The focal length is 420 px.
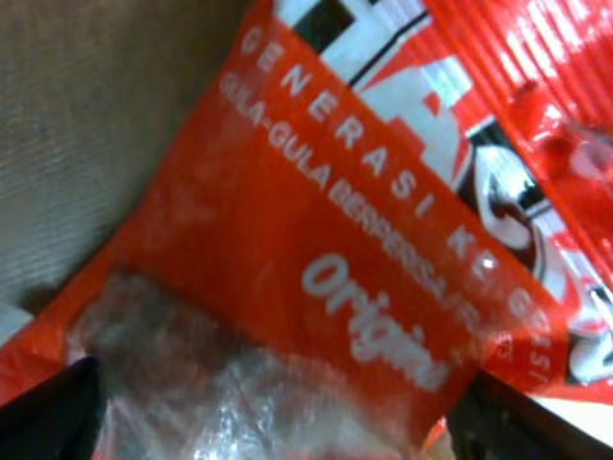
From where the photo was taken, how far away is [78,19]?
0.076 meters

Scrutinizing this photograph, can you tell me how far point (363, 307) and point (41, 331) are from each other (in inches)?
3.04

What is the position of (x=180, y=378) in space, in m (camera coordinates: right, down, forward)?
(-0.028, 0.034, 0.091)

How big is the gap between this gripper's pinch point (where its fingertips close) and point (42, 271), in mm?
65

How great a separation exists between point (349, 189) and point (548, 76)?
0.043 metres

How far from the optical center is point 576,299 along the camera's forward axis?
96 millimetres

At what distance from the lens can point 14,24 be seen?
0.077m

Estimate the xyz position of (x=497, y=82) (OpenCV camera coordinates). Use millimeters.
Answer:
(36, -28, 81)

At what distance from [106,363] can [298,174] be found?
0.062 meters

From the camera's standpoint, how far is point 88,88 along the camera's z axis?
8.2cm

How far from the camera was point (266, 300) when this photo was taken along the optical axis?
0.281 ft

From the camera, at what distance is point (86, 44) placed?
78 mm

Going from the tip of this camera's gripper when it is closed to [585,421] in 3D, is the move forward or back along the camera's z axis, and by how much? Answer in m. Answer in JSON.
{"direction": "forward", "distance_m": 0.024}

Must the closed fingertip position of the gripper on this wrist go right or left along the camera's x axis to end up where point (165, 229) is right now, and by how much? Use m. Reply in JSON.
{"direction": "left", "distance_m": 0.023}

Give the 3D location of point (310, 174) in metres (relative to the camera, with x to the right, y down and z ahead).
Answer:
(0.001, -0.011, 0.080)

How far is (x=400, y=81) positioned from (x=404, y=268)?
36mm

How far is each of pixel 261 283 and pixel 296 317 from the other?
10 mm

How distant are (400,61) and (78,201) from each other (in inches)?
3.01

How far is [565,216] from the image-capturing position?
0.302 feet

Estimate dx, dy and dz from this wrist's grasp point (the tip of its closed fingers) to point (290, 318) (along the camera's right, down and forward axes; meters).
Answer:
(0.005, -0.016, -0.008)

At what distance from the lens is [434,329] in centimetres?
8.7

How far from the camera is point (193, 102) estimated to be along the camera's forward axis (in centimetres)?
8.4
